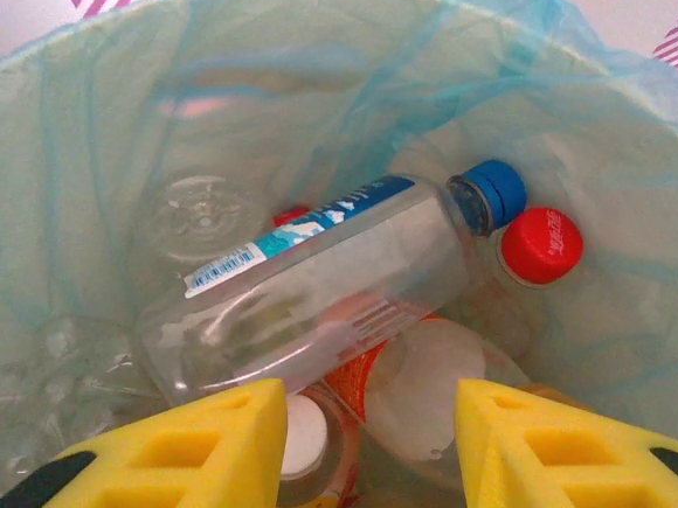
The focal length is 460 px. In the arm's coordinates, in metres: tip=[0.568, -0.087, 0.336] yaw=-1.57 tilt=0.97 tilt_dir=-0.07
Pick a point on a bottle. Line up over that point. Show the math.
Bottle: pixel (329, 285)
Spot straight below the gripper: (348, 442)
Error right in the image ≈ -0.009 m
Error up in the image ≈ 0.046 m
Image right, in the arm's axes = (cos(yaw), sin(yaw)) = (cos(-1.57), sin(-1.57)) = (0.001, -1.000)
Image up, in the arm's axes = (-sin(yaw), cos(yaw)) = (1.000, 0.001)
Move = error right × image right + error up × image up = -0.009 × (0.001, -1.000) + 0.046 × (1.000, 0.001) = (0.046, 0.009) m
Goal = tip + move = (0.568, -0.087) + (0.046, 0.009) = (0.614, -0.078) m
Distance to move = √(0.046² + 0.009²) = 0.047 m
Lined up already (within 0.02 m)? 0.047 ≥ 0.02, so no
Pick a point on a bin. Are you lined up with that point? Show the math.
Bin: pixel (297, 84)
Spot straight below the gripper: (348, 442)
Error right in the image ≈ -0.026 m
Error up in the image ≈ 0.139 m
Image right, in the arm's axes = (cos(yaw), sin(yaw)) = (cos(-1.57), sin(-1.57)) = (0.001, -1.000)
Image up, in the arm's axes = (-sin(yaw), cos(yaw)) = (1.000, 0.001)
Move = error right × image right + error up × image up = -0.026 × (0.001, -1.000) + 0.139 × (1.000, 0.001) = (0.139, 0.026) m
Goal = tip + move = (0.568, -0.087) + (0.139, 0.026) = (0.707, -0.061) m
Distance to move = √(0.139² + 0.026²) = 0.141 m
Lined up (within 0.02 m)? 0.141 ≥ 0.02, so no
